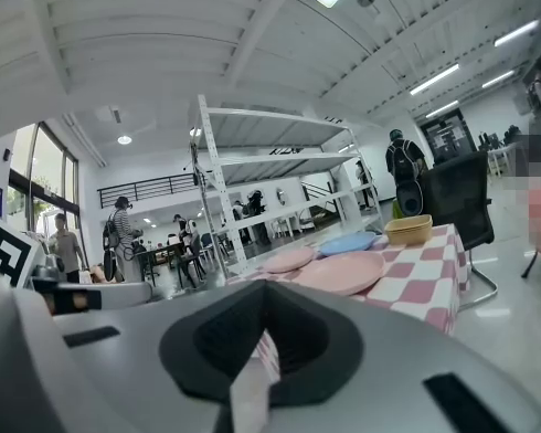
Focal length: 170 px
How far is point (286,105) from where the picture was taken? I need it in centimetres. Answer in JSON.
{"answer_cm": 231.7}
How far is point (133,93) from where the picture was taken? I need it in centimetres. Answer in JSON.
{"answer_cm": 135.3}
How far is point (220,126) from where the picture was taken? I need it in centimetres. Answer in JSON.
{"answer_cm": 123.7}
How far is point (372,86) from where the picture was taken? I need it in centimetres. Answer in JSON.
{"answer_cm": 249.8}
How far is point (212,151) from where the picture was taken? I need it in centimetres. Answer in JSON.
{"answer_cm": 97.6}
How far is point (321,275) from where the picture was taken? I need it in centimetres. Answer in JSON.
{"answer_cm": 51.9}
